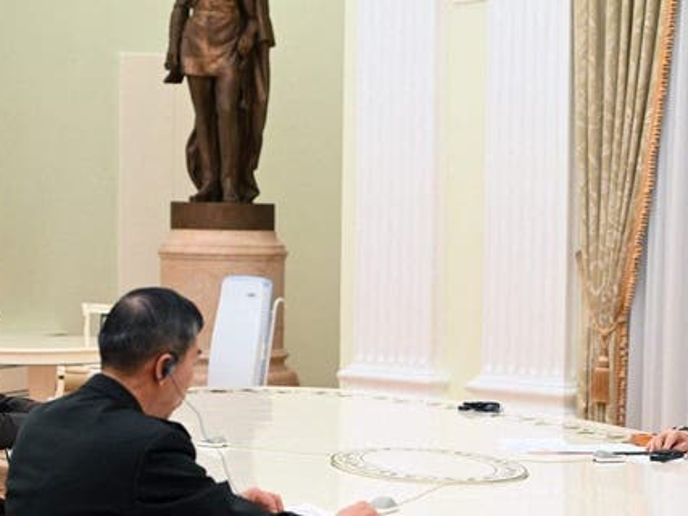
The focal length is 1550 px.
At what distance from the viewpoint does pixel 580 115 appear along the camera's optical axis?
7.52 meters

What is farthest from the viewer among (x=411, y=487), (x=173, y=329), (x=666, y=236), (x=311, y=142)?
(x=311, y=142)

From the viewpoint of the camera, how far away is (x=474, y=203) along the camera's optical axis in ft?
26.3

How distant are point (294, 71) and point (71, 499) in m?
8.10

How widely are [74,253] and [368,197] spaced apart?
11.8 ft

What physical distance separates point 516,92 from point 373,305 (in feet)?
4.59

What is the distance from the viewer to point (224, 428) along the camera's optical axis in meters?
5.03

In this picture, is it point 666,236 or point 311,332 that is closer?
point 666,236

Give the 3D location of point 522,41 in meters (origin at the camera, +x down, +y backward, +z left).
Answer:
(-1.09, -7.76, -0.90)

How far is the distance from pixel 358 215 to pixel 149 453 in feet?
18.2

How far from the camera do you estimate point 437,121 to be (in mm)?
8083

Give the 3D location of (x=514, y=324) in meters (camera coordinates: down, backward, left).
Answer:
(0.34, -7.79, -0.86)

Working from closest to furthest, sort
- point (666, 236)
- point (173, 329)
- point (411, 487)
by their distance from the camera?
1. point (173, 329)
2. point (411, 487)
3. point (666, 236)

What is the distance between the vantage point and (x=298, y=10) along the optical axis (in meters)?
10.8

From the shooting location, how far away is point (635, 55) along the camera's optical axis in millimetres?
7318

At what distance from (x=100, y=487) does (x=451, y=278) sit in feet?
17.5

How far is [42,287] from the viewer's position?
36.9 feet

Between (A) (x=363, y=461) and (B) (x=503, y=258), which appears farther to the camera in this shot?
(B) (x=503, y=258)

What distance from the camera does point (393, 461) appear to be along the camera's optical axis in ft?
14.2

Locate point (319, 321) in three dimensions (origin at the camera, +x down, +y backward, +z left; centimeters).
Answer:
(45, -1088, 17)

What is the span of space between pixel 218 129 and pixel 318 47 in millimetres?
2104

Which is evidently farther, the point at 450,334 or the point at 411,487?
the point at 450,334

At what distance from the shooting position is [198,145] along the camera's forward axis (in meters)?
8.98
